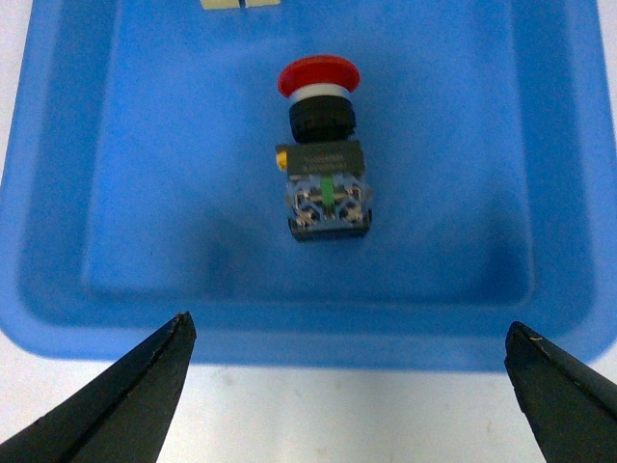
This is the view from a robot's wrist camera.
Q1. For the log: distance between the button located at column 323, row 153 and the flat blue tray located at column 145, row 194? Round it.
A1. 10 centimeters

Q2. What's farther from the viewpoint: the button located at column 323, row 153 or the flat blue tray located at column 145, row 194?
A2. the flat blue tray

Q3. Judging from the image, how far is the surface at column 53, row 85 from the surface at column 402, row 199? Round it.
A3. 18 centimeters

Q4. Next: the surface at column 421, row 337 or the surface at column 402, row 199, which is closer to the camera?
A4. the surface at column 421, row 337

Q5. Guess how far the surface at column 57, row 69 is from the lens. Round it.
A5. 18 centimeters

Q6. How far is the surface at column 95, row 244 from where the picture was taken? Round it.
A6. 20 centimeters

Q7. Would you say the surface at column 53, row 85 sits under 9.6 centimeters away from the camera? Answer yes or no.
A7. no

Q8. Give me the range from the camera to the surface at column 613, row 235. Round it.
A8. 15 centimeters

